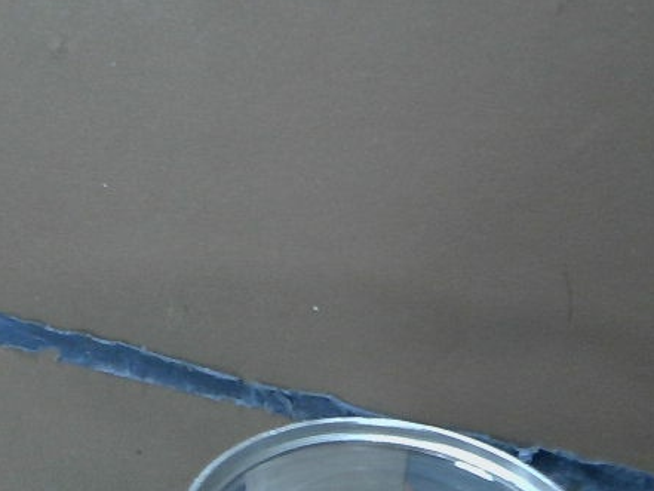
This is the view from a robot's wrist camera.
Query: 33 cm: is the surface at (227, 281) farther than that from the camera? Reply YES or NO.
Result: NO
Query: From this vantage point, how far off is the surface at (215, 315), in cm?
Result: 17.9 cm
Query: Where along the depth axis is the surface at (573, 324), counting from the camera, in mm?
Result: 157 mm
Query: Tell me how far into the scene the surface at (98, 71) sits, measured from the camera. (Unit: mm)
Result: 175 mm
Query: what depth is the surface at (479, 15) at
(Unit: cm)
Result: 15.0 cm
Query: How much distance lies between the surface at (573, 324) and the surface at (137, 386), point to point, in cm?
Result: 11.3 cm
